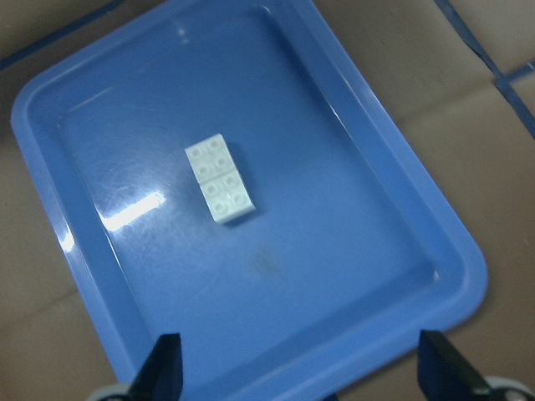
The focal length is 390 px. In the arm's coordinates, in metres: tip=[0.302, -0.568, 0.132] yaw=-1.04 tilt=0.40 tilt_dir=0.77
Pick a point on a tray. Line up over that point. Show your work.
Tray: pixel (292, 298)
Where the gripper would land: (305, 326)
Error right in the image ≈ -0.009 m
Error up in the image ≈ 0.020 m
Image right, in the arm's axes = (cos(yaw), sin(yaw)) = (cos(-1.04), sin(-1.04)) = (0.506, -0.862)
Image up, in the arm's axes = (-sin(yaw), cos(yaw)) = (0.862, 0.506)
Move = error right * image right + error up * image up = -0.009 * (0.506, -0.862) + 0.020 * (0.862, 0.506) = (0.013, 0.018) m
Target = tip + move = (0.302, -0.568) + (0.013, 0.018) = (0.315, -0.550) m
Length of the move = sqrt(0.013^2 + 0.018^2) = 0.022 m
Lined up before the move (within 0.02 m)? 0.022 >= 0.02, so no
